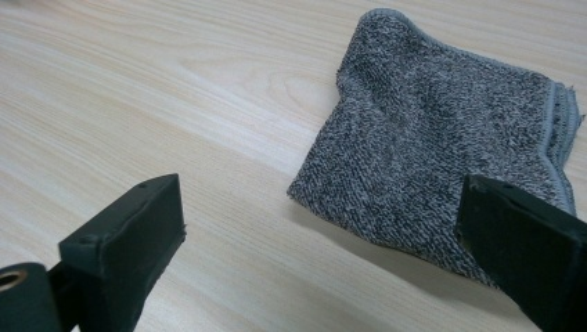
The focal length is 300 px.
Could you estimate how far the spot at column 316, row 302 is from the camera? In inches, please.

The depth is 6.0 in.

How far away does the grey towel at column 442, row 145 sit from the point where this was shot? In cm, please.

Maybe 15.8 cm.

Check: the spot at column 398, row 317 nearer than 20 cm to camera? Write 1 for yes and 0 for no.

1

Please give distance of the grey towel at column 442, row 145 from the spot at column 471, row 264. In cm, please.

It comes to 6.0 cm.

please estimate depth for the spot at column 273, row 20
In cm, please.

Depth: 25.9 cm.

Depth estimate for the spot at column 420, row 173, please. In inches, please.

Depth: 6.3 in.

